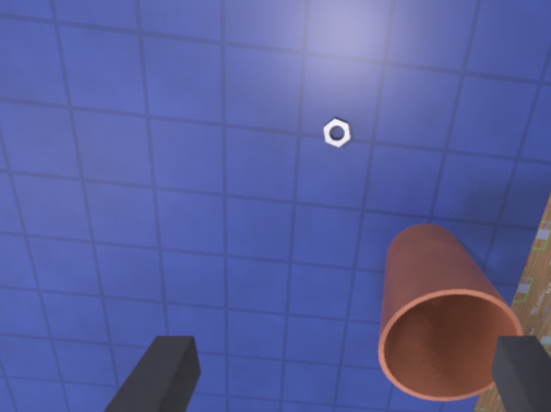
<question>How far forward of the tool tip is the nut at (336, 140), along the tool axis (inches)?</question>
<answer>Something like 8.8 in.</answer>
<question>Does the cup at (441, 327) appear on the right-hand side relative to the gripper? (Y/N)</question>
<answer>Y</answer>
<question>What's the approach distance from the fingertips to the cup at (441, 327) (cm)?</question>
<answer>Approx. 18.1 cm.</answer>
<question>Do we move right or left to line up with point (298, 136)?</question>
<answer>Left, that's it.</answer>
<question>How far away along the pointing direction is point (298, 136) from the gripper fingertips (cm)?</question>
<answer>Close to 22.8 cm.</answer>
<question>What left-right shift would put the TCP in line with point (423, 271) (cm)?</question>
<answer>About 4.6 cm to the right.</answer>
